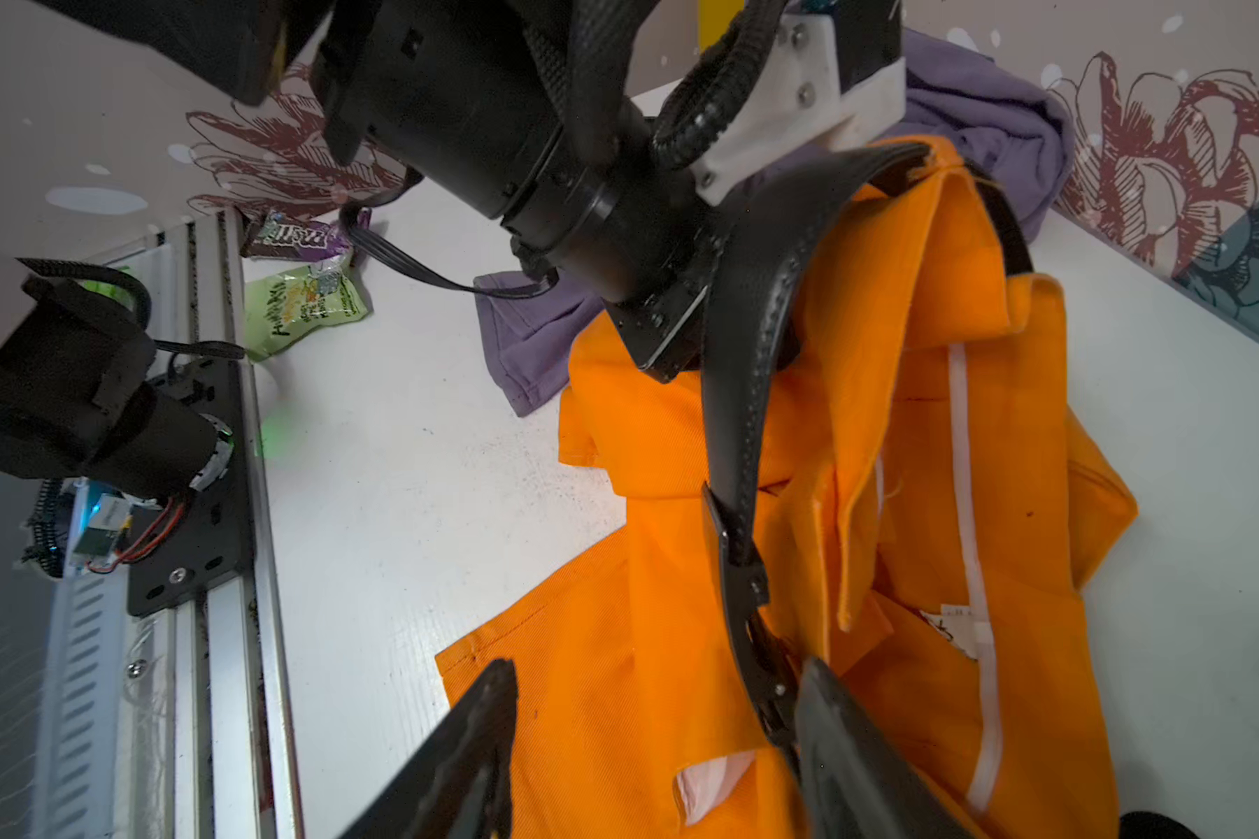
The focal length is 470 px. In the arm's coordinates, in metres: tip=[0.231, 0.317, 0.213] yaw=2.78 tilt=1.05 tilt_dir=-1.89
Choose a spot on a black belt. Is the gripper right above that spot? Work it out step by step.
Black belt: pixel (745, 349)
Going straight down, the gripper lands at: (677, 720)
Gap right in the picture: about 0.023 m
Gap up in the picture: about 0.074 m
Picture right, in the arm's axes = (cos(yaw), sin(yaw)) = (cos(2.78), sin(2.78)) = (-0.935, 0.354)
Picture up, in the arm's axes = (-sin(yaw), cos(yaw)) = (-0.354, -0.935)
Move = gap right * picture right + gap up * picture up = 0.023 * (-0.935, 0.354) + 0.074 * (-0.354, -0.935) = (-0.048, -0.061) m
Target = tip + move = (0.231, 0.317) + (-0.048, -0.061) = (0.183, 0.256) m
Length of the move = sqrt((-0.048)^2 + (-0.061)^2) = 0.078 m
Lined up (within 0.02 m)? 0.078 >= 0.02, so no
